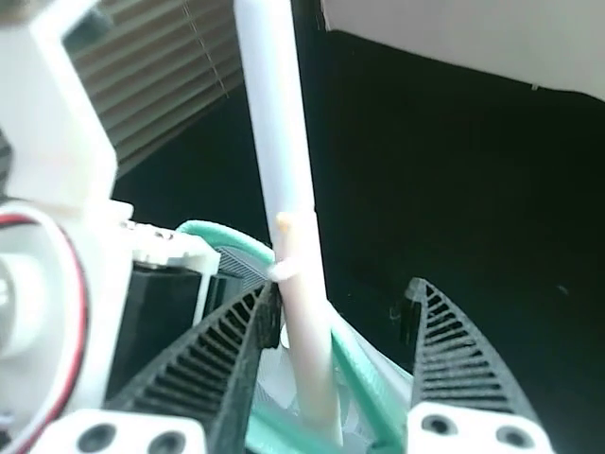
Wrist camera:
Input: What distance is the surface at column 597, row 138 from the camera at? (Unit: millimetres) Just the number.
Output: 439
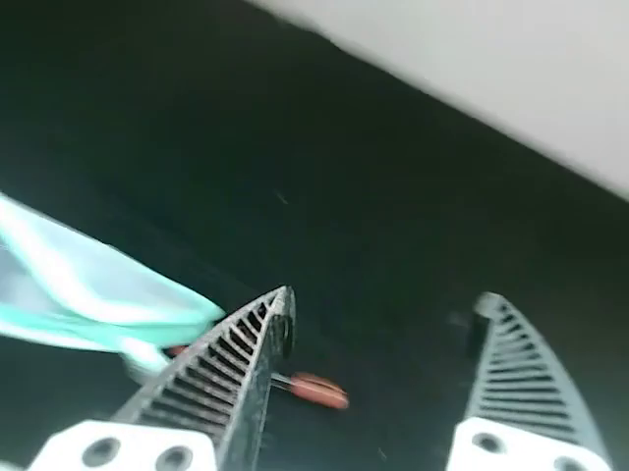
Input: What distance is the surface at column 392, row 377 from the camera at? (Unit: millimetres) Just the number.
Output: 374
